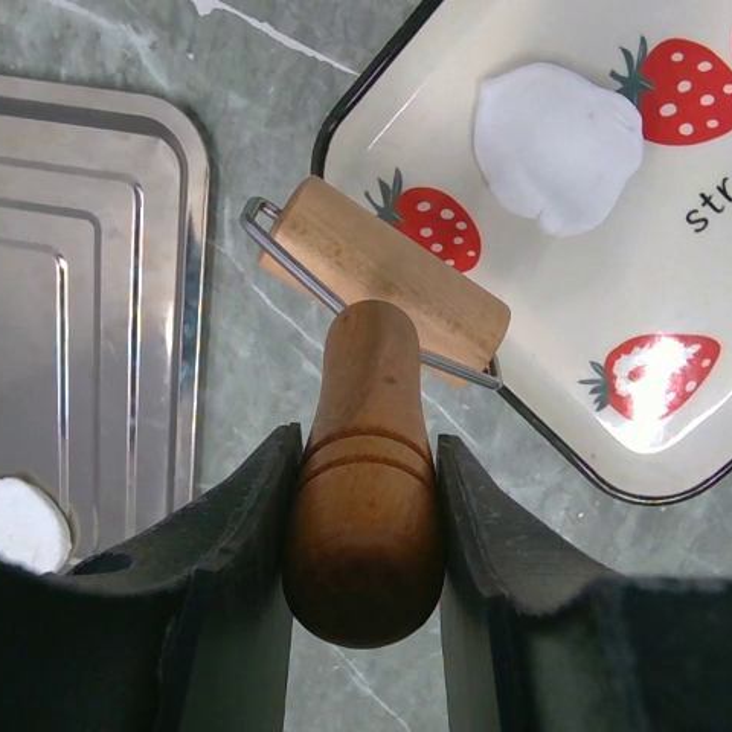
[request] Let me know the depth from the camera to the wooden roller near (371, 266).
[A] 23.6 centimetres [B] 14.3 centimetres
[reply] A
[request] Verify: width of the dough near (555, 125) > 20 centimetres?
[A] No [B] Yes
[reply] A
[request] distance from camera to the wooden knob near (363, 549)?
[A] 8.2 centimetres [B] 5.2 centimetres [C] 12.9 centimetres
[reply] A
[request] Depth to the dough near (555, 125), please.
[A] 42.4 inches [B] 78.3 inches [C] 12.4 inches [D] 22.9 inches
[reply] C
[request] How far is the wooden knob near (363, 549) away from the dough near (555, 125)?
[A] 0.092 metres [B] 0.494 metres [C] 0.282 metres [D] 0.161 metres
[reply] C
